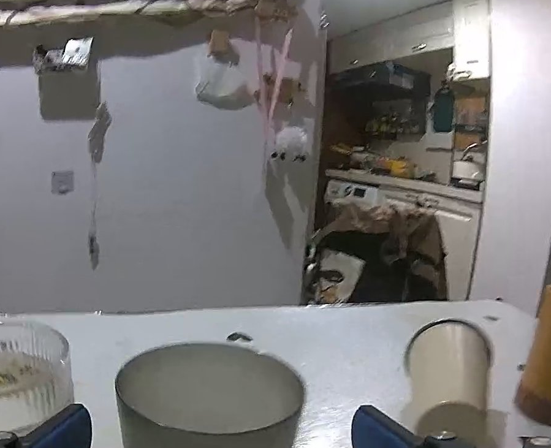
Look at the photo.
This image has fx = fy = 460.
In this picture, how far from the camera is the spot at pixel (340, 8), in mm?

About 2592 millimetres from the camera.

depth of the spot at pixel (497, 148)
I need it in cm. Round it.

I'd estimate 184 centimetres.

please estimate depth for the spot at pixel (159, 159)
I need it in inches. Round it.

It's about 43 inches away.

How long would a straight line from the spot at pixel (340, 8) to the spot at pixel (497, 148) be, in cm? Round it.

About 135 centimetres.

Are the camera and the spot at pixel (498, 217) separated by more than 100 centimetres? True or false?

true

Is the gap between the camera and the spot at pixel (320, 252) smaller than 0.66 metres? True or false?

false

